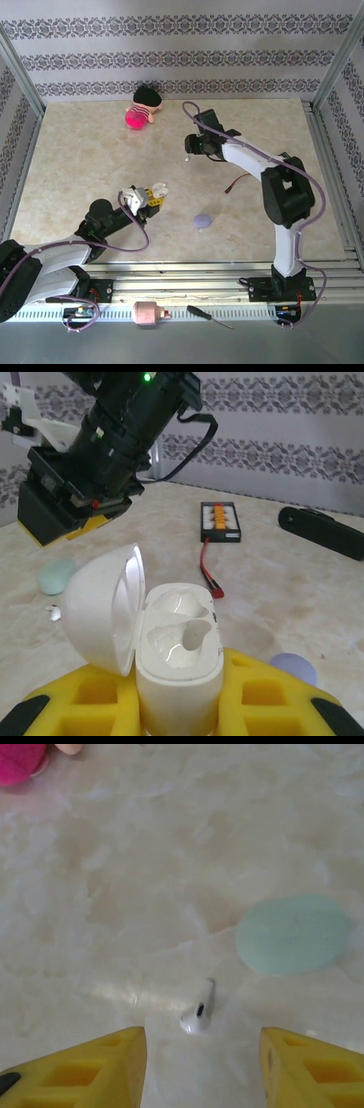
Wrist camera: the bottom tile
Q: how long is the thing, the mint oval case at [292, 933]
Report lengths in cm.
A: 5.9 centimeters
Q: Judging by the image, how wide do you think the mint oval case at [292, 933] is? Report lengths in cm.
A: 4.1 centimeters
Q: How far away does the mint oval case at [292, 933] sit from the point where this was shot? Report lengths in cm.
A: 15.7 centimeters
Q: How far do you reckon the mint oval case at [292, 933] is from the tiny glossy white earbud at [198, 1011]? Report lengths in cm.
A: 6.9 centimeters
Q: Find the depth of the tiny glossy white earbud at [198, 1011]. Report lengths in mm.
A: 174 millimeters
